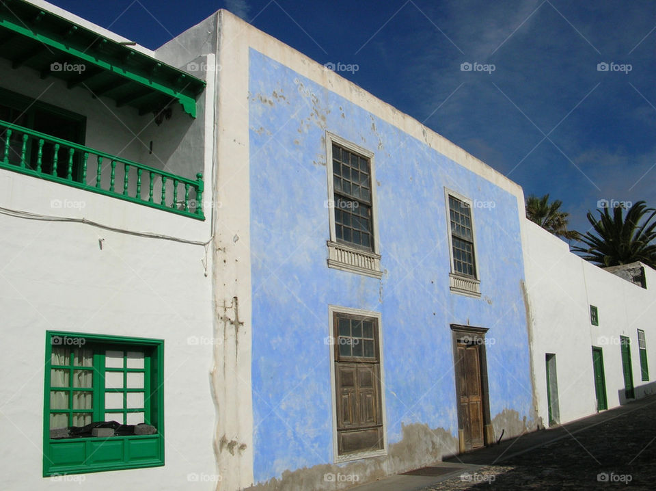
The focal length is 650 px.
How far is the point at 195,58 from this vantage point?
9.16 meters

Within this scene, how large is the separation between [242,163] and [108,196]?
2.18 m

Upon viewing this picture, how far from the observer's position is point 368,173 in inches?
456

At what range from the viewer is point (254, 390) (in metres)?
8.48

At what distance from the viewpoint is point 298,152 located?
397 inches

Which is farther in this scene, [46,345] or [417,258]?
[417,258]

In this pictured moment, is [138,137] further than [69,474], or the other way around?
[138,137]

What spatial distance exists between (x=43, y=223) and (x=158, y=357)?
1.97 meters

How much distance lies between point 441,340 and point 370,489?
4.01m

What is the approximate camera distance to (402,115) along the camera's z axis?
508 inches

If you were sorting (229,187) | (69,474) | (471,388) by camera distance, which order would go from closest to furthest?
(69,474) → (229,187) → (471,388)

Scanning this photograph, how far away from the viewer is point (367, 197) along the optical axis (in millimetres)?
11453

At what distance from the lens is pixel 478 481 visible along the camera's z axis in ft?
30.8

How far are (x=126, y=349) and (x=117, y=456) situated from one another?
3.77ft

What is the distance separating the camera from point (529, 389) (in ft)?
51.8

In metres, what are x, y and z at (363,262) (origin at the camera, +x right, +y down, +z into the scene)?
(0.60, 0.29, 10.96)

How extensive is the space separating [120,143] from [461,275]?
7610 millimetres

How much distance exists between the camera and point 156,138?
941 centimetres

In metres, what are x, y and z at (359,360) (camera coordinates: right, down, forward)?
(0.51, 1.83, 10.42)

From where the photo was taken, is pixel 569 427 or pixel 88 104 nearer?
pixel 88 104

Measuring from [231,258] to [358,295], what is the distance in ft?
9.40

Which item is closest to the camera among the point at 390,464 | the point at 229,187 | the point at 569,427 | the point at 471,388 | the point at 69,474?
the point at 69,474

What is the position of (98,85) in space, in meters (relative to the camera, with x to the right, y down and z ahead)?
(-3.08, -2.15, 8.76)
